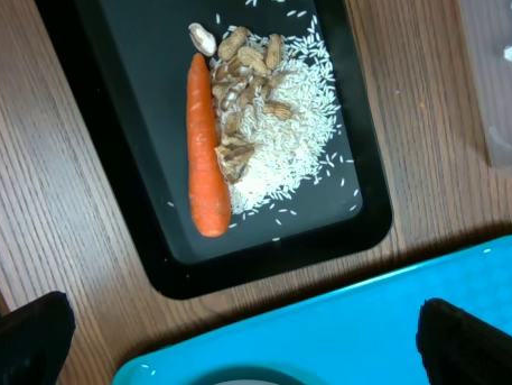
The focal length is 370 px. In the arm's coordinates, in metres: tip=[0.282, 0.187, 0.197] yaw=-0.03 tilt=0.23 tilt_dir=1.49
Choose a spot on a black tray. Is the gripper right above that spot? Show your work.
Black tray: pixel (117, 21)
Going straight down, the gripper lands at: (243, 176)
Offset right in the picture ≈ -0.093 m
Offset up in the picture ≈ 0.110 m
Picture right, in the arm's axes = (cos(yaw), sin(yaw)) = (cos(-0.03), sin(-0.03)) = (1.000, -0.030)
Picture up, in the arm's axes = (-sin(yaw), cos(yaw)) = (0.030, 1.000)
Move = offset right * picture right + offset up * picture up = -0.093 * (1.000, -0.030) + 0.110 * (0.030, 1.000) = (-0.090, 0.113) m
Target = tip + move = (0.282, 0.187) + (-0.090, 0.113) = (0.192, 0.300) m
Length of the move = sqrt((-0.090)^2 + 0.113^2) = 0.144 m
Lined up (within 0.02 m)? 0.144 >= 0.02, so no
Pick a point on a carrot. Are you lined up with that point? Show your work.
Carrot: pixel (208, 193)
Going straight down, the gripper lands at: (243, 176)
Offset right in the picture ≈ -0.025 m
Offset up in the picture ≈ -0.013 m
Picture right, in the arm's axes = (cos(yaw), sin(yaw)) = (cos(-0.03), sin(-0.03)) = (1.000, -0.030)
Picture up, in the arm's axes = (-sin(yaw), cos(yaw)) = (0.030, 1.000)
Move = offset right * picture right + offset up * picture up = -0.025 * (1.000, -0.030) + (-0.013) * (0.030, 1.000) = (-0.025, -0.012) m
Target = tip + move = (0.282, 0.187) + (-0.025, -0.012) = (0.257, 0.175) m
Length of the move = sqrt((-0.025)^2 + (-0.012)^2) = 0.028 m
Lined up (within 0.02 m)? 0.028 >= 0.02, so no
